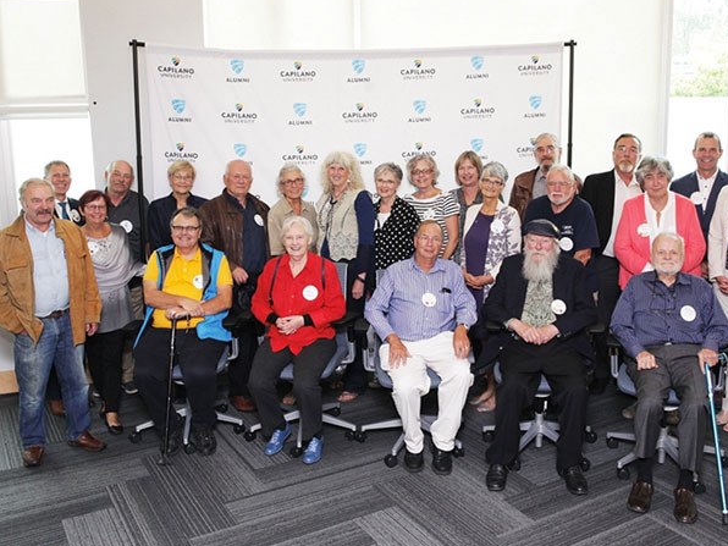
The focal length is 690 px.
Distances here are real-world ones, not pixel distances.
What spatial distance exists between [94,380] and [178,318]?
910 millimetres

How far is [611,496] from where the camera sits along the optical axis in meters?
3.17

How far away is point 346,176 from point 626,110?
2656 mm

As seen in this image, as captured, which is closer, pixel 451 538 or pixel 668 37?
pixel 451 538

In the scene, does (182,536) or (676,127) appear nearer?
(182,536)

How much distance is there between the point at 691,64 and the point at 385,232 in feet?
10.2

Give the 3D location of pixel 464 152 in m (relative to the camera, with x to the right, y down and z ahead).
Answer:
(0.68, -0.82, 4.63)

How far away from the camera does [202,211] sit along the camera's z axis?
427 cm

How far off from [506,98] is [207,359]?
290 cm

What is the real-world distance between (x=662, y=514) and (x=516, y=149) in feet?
9.52

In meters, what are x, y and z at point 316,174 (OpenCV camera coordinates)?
(-0.35, -0.74, 5.14)

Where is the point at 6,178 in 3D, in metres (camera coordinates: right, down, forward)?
(-2.57, -0.68, 5.04)

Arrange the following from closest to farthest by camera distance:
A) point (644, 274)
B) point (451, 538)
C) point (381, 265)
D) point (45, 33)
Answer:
1. point (451, 538)
2. point (644, 274)
3. point (381, 265)
4. point (45, 33)

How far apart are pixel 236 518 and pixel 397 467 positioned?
870 mm

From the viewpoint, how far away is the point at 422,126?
5085 mm

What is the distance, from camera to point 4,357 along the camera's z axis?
191 inches

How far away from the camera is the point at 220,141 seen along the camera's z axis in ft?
16.3

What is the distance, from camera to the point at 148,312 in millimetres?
3888

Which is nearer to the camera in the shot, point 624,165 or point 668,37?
point 624,165

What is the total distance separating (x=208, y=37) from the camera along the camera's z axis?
539 cm

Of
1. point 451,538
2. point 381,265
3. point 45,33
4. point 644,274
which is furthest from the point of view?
point 45,33

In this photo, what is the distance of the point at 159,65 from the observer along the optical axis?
4834 millimetres

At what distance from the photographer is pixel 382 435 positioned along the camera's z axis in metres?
3.92
